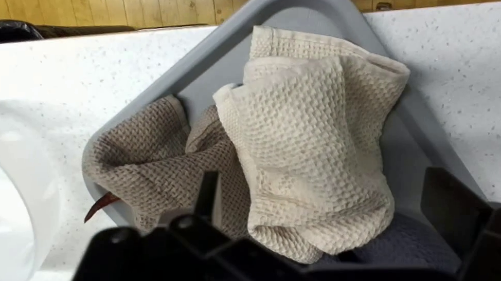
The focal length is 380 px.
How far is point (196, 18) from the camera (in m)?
1.20
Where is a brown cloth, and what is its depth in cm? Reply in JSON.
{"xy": [165, 175], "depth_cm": 28.9}
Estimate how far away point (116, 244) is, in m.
0.10
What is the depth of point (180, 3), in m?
1.20
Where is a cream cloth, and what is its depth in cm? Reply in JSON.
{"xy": [314, 155], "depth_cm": 25.6}
